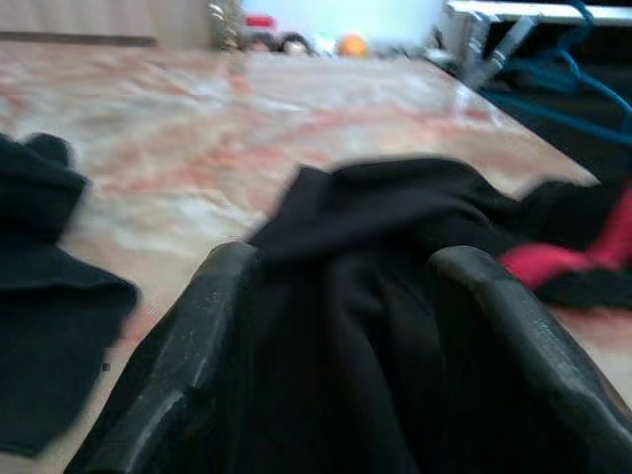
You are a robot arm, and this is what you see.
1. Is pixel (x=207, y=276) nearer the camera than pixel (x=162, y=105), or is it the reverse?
pixel (x=207, y=276)
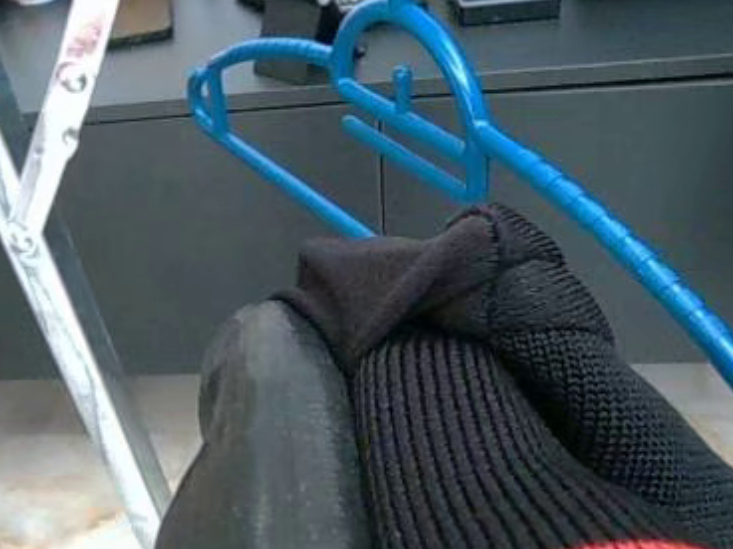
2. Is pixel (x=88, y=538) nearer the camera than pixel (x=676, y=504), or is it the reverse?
pixel (x=676, y=504)
